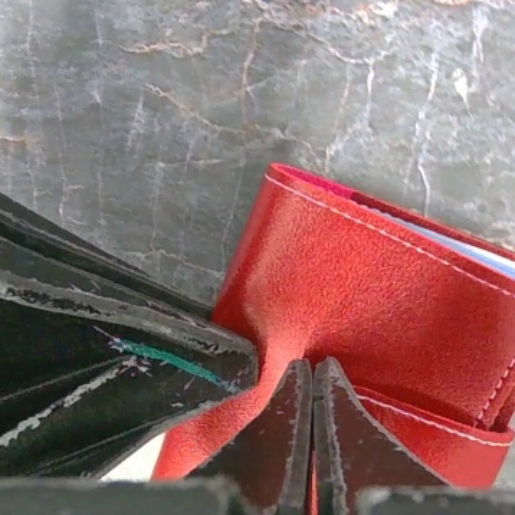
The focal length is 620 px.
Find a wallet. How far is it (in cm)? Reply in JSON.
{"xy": [363, 285], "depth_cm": 14.5}
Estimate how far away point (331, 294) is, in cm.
14.7
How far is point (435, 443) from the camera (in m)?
0.147
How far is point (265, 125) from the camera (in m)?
0.156
